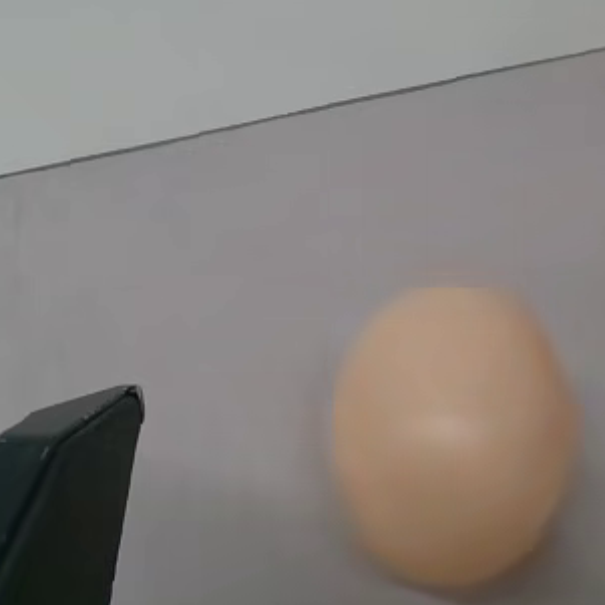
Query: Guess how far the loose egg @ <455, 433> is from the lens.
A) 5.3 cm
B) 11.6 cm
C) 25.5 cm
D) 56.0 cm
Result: B)
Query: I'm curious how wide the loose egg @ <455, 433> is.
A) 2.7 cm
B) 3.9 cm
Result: B)
